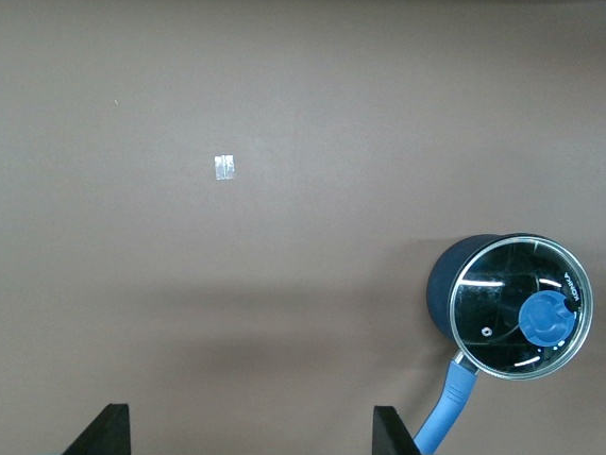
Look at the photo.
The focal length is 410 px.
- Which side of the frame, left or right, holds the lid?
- Right
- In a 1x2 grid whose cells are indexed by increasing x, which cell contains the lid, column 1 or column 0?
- Column 1
